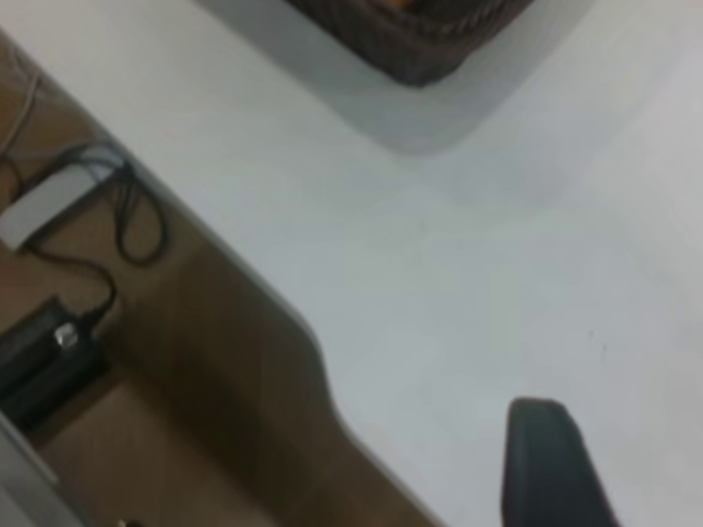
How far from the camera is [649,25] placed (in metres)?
0.54

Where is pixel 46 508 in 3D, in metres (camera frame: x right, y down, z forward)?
(-0.254, 0.204, 0.703)

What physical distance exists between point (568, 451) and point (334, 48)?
445mm

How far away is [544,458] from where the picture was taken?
0.339 ft

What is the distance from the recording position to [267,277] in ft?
1.50

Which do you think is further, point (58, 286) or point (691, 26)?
point (58, 286)

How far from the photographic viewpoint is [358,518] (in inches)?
54.43

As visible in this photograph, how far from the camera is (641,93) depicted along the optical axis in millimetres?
517

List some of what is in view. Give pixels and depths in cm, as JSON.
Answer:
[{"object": "black box", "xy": [28, 353], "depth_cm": 141.7}, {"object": "basket", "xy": [427, 36], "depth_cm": 42.6}, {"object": "white adapter", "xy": [42, 207], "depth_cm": 163.3}]

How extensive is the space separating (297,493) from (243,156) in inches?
39.90

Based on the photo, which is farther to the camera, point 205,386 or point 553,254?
point 205,386

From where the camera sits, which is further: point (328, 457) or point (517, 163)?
point (328, 457)

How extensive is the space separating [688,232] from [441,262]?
14.2cm

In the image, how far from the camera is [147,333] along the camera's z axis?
5.014 feet

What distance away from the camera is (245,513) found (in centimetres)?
138.4

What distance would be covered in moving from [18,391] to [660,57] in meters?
1.21

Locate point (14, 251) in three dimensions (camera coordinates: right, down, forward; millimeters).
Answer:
(-635, -22, 1583)

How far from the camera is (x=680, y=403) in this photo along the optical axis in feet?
1.45
